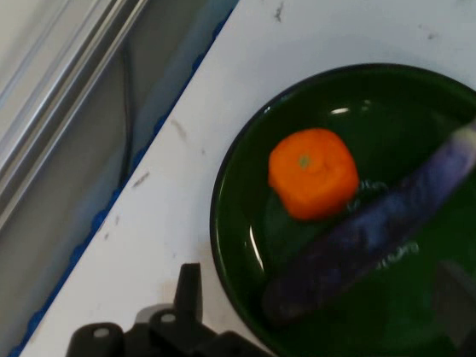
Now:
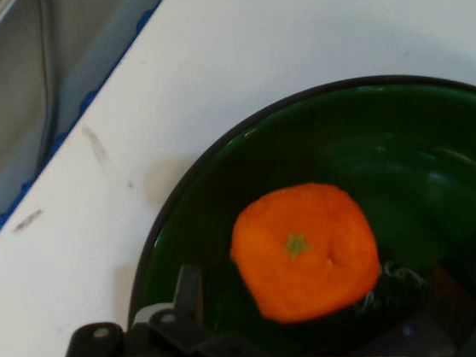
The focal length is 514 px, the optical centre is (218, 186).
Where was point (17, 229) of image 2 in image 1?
[134, 185]
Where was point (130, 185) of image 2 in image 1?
[203, 152]
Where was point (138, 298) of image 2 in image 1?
[215, 212]
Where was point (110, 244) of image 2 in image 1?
[193, 189]
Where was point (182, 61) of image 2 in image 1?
[231, 72]
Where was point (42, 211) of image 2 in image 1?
[149, 173]
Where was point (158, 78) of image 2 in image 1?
[216, 84]
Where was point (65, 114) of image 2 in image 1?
[138, 143]
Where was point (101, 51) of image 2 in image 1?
[164, 92]
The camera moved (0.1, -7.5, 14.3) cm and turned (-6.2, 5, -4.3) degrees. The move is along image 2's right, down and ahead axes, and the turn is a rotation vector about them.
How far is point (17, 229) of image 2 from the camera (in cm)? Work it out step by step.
Match in image 1: (134, 185)
Lens distortion: small
Corrected for the turn = (134, 185) rotated by (6.2, -5, 4.3) degrees = (89, 120)
Shift in y = 120 - 229 = -109 px
Pixels from centre = 120 - 186 = -66 px
Depth = (focal length * move down - pixels from centre * move ahead) / shift = (514 * (-7.5) - (-66) * 14.3) / (-109) = (-3855 - (-943.8)) / (-109) = -2911.2 / (-109) = 26.7 cm
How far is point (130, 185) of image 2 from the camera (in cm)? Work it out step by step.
Match in image 1: (203, 152)
Lens distortion: small
Corrected for the turn = (203, 152) rotated by (6.2, -5, 4.3) degrees = (162, 92)
Shift in y = 92 - 185 = -93 px
Pixels from centre = 92 - 186 = -94 px
Depth = (focal length * move down - pixels from centre * move ahead) / shift = (514 * (-7.5) - (-94) * 14.3) / (-93) = (-3855 - (-1344.2)) / (-93) = -2510.8 / (-93) = 27.0 cm
